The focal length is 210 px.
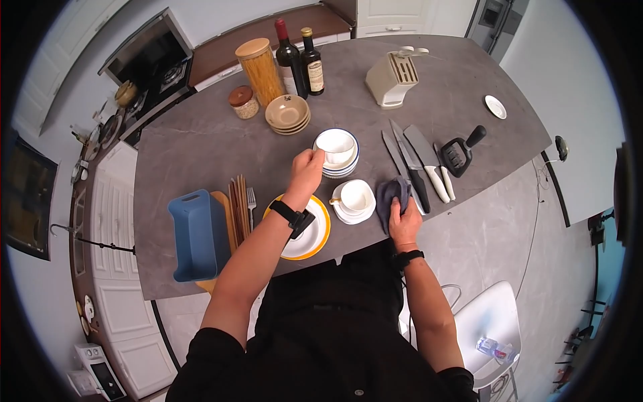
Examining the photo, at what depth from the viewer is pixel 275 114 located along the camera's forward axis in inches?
22.78

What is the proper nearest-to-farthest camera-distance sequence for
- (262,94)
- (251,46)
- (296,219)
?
(296,219) → (251,46) → (262,94)

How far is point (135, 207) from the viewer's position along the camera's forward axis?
641 mm

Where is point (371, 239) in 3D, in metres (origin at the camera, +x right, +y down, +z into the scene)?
(0.145, 0.123, 0.531)

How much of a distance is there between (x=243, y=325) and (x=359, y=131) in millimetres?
603

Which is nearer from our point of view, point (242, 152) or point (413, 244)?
point (413, 244)

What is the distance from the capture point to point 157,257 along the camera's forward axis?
1.852ft

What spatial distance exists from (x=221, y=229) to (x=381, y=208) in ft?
1.476

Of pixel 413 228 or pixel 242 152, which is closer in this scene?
pixel 413 228

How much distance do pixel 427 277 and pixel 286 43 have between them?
70.9 cm

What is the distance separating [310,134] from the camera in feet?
2.080

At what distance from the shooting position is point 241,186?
0.603 m

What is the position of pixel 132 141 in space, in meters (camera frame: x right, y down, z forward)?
(-1.460, -0.415, 1.093)

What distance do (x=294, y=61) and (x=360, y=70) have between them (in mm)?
333

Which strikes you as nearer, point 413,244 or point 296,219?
point 296,219

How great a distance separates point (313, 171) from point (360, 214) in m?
0.175

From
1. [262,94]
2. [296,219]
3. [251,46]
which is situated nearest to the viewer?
[296,219]

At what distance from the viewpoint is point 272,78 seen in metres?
0.546

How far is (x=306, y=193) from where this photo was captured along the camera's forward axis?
1.285ft

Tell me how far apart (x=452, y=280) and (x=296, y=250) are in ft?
4.421

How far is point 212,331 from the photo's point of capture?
0.225 m

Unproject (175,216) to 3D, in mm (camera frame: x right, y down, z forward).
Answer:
(-421, 68, 505)

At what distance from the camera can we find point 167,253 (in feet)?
1.865
